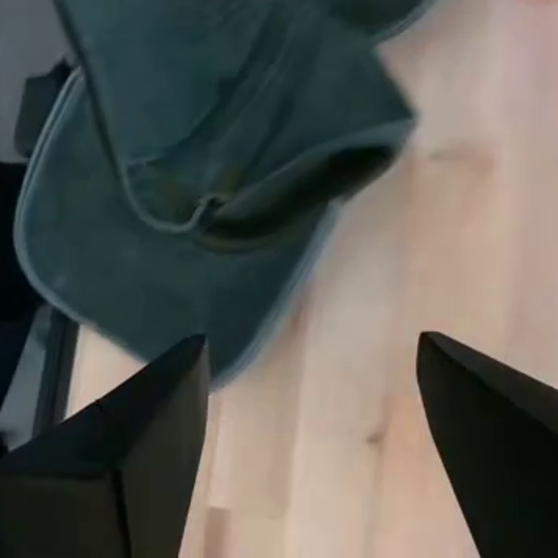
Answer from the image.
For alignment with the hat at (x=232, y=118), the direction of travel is left.
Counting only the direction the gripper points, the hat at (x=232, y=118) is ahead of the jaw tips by 21.4 centimetres.
